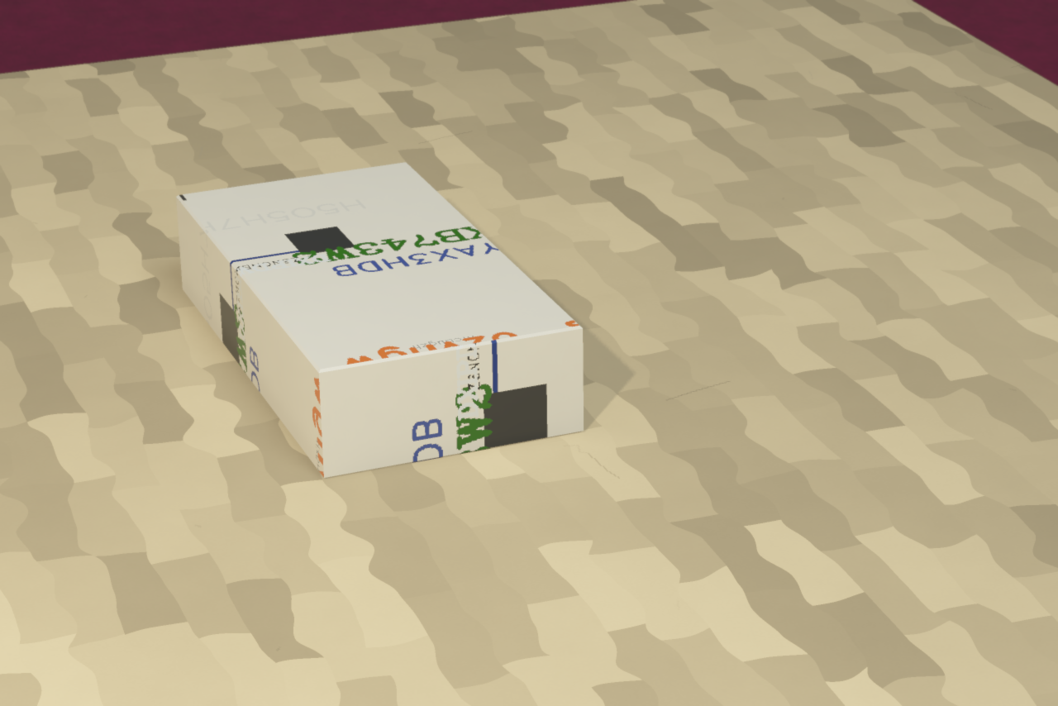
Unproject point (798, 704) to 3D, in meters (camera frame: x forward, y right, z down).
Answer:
(0.749, 0.072, 0.094)

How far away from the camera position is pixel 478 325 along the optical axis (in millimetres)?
894

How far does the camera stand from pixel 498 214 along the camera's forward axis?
109.1cm

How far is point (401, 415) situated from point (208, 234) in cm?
13.2

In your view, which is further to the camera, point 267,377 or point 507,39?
point 507,39

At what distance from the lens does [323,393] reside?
86.6 cm

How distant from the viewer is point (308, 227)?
0.98 meters

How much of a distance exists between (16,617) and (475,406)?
16.7 centimetres

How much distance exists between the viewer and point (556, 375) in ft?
2.94

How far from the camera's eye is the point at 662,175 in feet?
3.70

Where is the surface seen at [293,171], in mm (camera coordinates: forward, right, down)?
(1140, -96, -74)

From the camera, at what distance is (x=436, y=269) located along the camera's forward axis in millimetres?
938

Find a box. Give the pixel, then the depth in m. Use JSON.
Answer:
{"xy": [378, 319], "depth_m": 0.899}

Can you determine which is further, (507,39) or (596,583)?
(507,39)

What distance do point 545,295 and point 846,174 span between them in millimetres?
250

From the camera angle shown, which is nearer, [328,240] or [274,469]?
[274,469]

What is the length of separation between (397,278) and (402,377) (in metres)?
0.07

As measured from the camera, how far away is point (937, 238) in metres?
1.06
